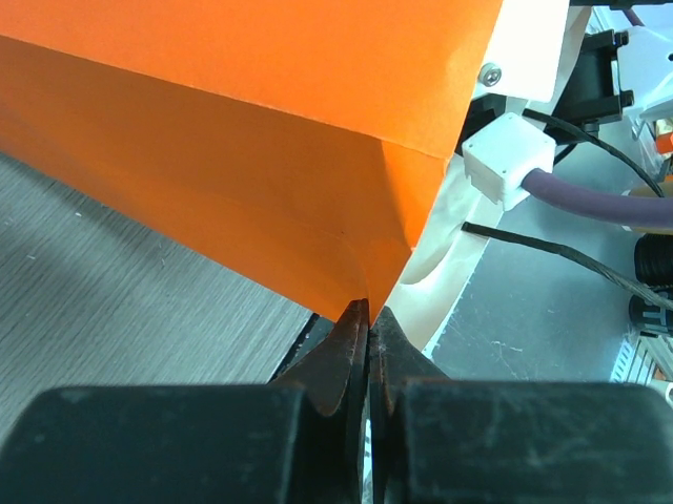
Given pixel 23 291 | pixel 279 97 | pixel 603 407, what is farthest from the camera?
pixel 23 291

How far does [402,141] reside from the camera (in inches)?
3.41

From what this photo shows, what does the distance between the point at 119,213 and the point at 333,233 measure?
226 mm

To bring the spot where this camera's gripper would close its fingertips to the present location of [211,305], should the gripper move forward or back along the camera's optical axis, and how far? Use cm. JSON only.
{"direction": "forward", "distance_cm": 18.2}

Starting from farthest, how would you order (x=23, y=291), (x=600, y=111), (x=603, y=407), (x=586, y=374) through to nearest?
(x=586, y=374) > (x=600, y=111) > (x=23, y=291) > (x=603, y=407)

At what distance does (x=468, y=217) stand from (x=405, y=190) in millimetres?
113

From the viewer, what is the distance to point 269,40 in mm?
96

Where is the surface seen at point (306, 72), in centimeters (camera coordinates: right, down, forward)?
(-0.6, -3.6, 9.2)

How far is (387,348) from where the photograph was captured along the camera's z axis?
0.324 feet

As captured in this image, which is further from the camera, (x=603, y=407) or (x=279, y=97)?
(x=279, y=97)

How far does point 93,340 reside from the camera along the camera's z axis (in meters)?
0.292

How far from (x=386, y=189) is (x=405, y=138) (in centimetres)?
1.3

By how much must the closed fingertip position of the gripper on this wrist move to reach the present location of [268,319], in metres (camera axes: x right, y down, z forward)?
(-0.061, 0.033, 0.205)

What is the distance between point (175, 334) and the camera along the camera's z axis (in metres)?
0.318

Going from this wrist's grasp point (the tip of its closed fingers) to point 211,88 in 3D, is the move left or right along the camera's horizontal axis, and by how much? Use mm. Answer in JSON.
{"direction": "left", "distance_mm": 37}

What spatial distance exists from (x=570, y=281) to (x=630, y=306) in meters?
0.173

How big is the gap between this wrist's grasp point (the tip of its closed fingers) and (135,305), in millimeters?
210

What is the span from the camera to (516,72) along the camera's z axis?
0.117 meters

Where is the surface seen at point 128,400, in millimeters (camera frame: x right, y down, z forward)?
(-15, 11, 35)

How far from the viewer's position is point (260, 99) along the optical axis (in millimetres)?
95

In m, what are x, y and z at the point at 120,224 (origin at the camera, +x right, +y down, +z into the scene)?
(-0.137, -0.018, 0.301)

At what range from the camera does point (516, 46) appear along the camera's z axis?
11.1 centimetres

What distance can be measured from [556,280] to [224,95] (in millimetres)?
559

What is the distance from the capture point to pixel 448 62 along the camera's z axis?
8.6 centimetres

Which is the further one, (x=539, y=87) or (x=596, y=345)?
(x=596, y=345)

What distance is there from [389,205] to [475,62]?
0.034 meters
